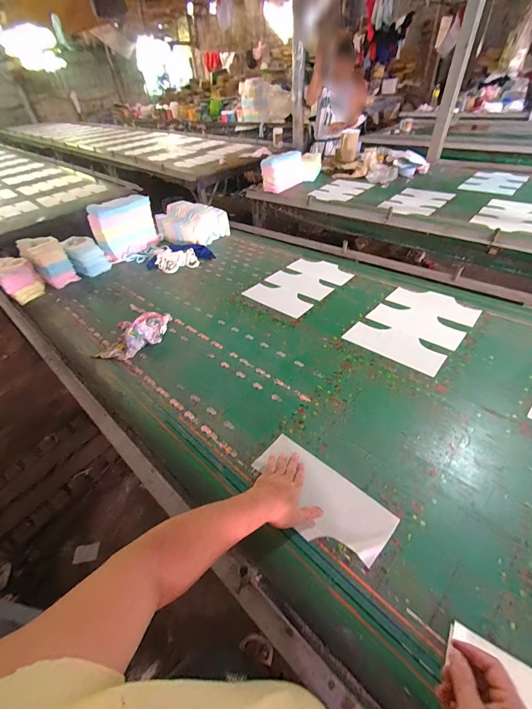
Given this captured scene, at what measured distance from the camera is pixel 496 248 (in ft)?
4.681

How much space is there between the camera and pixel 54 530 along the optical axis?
145.3 centimetres

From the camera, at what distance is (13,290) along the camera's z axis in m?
1.306

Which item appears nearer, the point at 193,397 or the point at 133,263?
the point at 193,397

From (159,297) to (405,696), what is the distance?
4.438ft

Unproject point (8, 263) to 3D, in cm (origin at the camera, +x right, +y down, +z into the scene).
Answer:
(-116.0, -40.8, 137.7)

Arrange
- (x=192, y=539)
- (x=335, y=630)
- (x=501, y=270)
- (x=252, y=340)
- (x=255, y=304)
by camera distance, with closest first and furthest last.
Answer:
(x=192, y=539), (x=335, y=630), (x=252, y=340), (x=255, y=304), (x=501, y=270)

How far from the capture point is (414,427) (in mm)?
766

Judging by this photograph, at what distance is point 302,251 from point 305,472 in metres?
1.155

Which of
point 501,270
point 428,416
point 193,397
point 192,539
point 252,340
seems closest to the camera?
point 192,539

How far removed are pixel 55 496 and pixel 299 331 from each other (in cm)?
150.4

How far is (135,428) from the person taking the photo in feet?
2.900

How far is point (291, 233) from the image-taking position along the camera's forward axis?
2.164m

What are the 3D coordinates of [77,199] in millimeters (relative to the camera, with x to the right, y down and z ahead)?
(-1324, -1088, 2154)

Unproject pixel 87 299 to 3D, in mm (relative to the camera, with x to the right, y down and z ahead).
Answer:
(-782, -242, 1338)

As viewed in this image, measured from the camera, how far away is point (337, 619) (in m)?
0.518

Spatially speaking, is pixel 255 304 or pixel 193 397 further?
pixel 255 304

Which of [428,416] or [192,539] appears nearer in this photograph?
[192,539]

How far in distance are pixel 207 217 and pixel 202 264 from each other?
1.051 ft

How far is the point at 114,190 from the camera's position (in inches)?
94.96

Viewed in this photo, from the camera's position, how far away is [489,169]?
6.806 ft

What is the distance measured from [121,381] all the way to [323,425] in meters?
0.659

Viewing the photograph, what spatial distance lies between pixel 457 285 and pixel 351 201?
39.08 inches
